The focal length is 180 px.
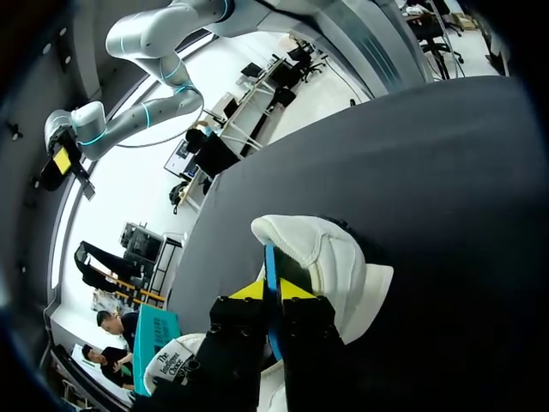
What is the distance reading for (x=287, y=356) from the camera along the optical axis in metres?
0.051

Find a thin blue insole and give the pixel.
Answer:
(268, 267)

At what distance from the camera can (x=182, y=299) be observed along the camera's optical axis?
1.734 feet

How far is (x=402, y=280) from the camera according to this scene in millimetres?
122

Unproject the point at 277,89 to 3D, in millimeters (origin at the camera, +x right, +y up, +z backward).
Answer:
(92, 2435, -3074)

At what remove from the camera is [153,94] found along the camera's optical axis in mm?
2293

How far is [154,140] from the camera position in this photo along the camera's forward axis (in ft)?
7.898

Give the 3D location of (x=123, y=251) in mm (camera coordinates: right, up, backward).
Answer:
(-2299, -636, -2020)

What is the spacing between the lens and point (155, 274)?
1.999 metres

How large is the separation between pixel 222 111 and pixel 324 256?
3.551m

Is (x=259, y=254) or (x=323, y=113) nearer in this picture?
(x=259, y=254)

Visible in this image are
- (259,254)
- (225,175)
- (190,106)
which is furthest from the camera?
(225,175)

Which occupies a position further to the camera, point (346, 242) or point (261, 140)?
point (261, 140)

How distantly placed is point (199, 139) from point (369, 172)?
1.975 metres

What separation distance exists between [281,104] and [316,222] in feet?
12.437

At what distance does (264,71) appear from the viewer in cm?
327.7

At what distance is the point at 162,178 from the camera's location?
8.294 feet

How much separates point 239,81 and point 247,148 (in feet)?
5.521
